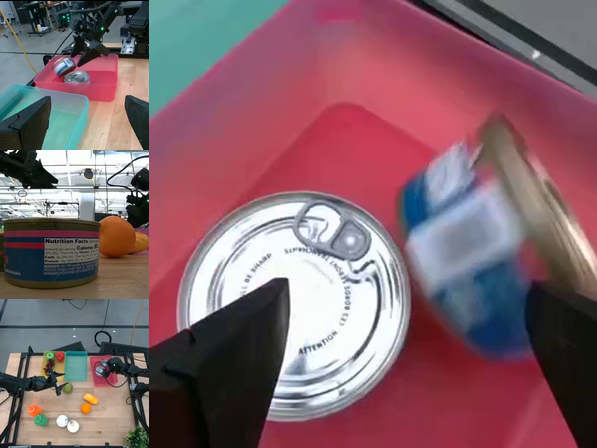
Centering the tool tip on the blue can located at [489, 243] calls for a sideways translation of 2.5 centimetres to the right.
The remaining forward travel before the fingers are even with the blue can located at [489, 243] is 1.3 centimetres.
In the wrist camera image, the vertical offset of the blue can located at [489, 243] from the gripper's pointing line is 0.9 centimetres up.
